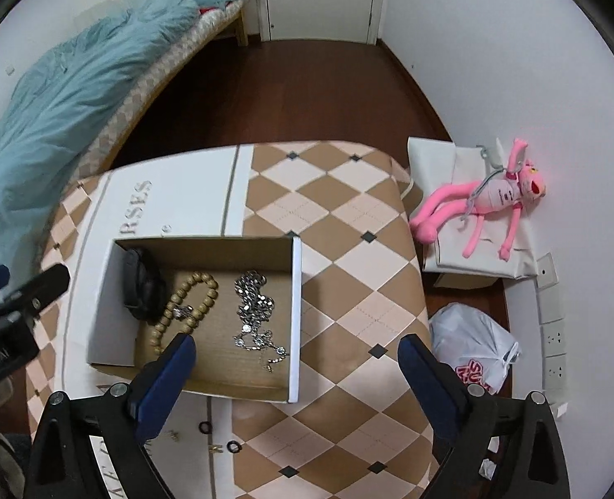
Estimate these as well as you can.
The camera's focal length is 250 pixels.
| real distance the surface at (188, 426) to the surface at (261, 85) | 1466 millimetres |
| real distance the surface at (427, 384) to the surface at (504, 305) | 793 millimetres |
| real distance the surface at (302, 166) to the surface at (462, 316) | 562 millimetres |
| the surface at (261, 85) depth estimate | 1170 millimetres |
